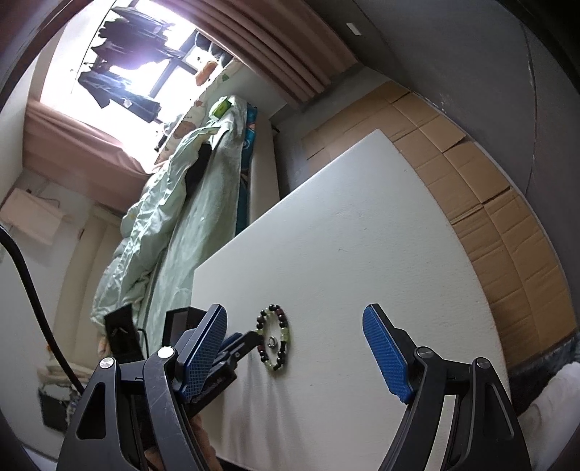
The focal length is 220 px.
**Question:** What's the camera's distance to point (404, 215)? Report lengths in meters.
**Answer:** Approx. 0.176m

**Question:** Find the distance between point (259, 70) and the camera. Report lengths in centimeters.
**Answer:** Approx. 106.7cm

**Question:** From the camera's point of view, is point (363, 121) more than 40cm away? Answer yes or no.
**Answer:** Yes

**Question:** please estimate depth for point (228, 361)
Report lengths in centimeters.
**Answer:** Approx. 17.6cm

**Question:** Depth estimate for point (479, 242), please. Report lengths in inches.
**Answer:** Approx. 17.2in

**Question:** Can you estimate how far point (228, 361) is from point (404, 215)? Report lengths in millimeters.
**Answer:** Approx. 201mm

